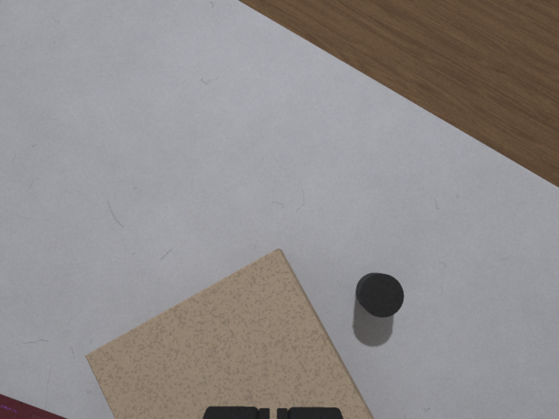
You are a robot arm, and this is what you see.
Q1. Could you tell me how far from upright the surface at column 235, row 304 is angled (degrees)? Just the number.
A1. 90

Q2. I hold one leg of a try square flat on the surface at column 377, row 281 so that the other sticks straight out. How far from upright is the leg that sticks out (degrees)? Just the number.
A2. 0

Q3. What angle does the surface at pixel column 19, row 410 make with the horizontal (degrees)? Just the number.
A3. 0

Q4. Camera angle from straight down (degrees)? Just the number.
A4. 8

